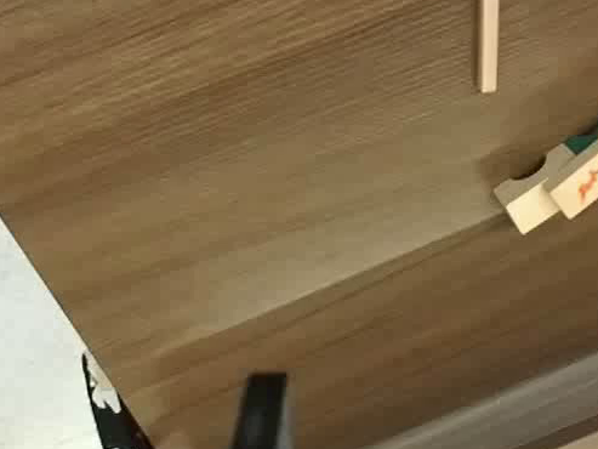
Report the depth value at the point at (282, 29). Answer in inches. Roughly 22.3 in
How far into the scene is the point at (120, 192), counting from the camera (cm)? Roughly 60.0 cm
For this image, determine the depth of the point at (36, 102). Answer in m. Roughly 0.567 m
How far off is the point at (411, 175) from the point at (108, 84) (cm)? Roughly 20.8 cm
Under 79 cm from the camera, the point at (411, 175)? Yes
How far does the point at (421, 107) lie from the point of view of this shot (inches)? Roughly 23.7 in
